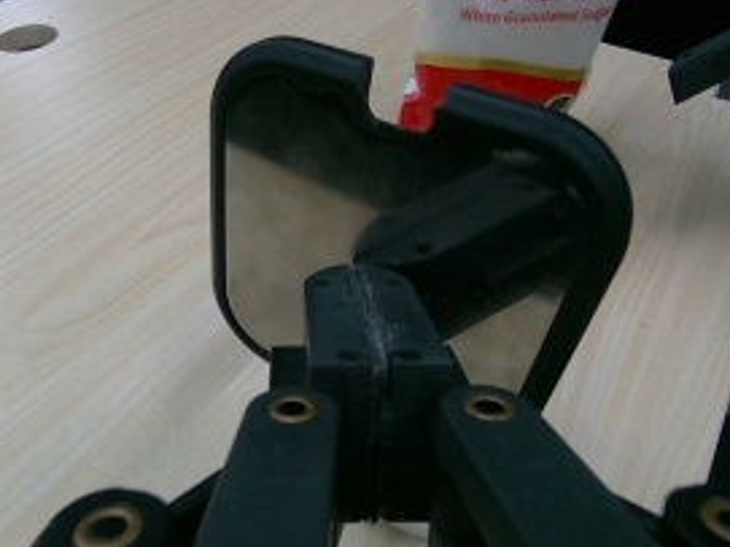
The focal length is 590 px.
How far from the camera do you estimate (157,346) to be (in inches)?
9.63

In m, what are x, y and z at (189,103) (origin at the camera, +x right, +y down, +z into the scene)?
(-0.117, -0.113, 0.378)

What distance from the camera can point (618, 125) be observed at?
0.385m

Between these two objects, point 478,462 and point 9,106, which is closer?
point 478,462

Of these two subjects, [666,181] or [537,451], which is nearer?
[537,451]

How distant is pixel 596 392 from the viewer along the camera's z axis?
24.7 cm

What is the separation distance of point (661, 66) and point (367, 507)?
0.454m

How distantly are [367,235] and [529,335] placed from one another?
0.038 meters

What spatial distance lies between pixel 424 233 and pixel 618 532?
67mm

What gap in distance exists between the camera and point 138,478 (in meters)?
0.205

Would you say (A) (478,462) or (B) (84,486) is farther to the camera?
(B) (84,486)

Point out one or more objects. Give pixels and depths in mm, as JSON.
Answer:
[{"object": "black-rimmed square lid", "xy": [418, 224], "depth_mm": 113}]

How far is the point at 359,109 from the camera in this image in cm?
10.0

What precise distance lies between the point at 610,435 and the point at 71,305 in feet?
0.767

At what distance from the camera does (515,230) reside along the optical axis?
0.325ft

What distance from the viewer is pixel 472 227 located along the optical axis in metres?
0.104

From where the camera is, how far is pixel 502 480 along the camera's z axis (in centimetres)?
6.1

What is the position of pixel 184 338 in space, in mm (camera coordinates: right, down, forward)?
(-79, 28, 249)
